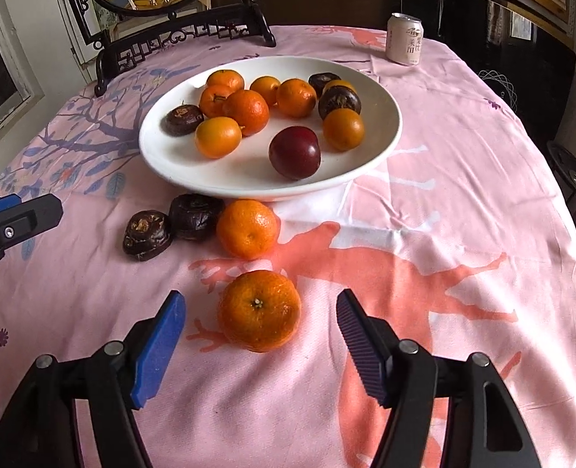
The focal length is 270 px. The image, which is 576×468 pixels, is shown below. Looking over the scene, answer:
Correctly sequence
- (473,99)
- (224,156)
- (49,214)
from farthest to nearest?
(473,99)
(224,156)
(49,214)

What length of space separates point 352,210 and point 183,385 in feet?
0.547

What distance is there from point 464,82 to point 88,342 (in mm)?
587

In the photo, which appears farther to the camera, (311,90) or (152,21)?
(152,21)

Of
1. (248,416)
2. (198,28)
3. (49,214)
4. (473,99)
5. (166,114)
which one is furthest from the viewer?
(198,28)

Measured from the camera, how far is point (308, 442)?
113 millimetres

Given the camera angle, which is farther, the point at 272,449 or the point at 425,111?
the point at 425,111

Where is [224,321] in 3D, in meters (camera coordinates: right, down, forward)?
(-0.033, 0.046, 0.132)

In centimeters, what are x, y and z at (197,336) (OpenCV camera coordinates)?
(-5.4, 6.4, 15.1)

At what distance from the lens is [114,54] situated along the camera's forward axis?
0.395 metres

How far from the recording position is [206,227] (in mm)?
176

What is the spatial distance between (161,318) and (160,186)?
168 mm

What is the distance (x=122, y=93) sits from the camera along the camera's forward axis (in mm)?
373

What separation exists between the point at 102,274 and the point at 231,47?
0.491 metres

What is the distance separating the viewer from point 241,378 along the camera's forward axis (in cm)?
13.7

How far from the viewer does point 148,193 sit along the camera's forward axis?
219 mm

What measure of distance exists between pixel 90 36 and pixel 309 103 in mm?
538

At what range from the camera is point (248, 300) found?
0.431ft

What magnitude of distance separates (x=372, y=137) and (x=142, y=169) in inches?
8.92

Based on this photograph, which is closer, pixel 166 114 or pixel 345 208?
pixel 345 208

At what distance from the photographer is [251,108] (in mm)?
216

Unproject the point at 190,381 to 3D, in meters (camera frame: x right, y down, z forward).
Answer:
(-0.056, 0.088, 0.134)

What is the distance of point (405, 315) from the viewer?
15.1 centimetres
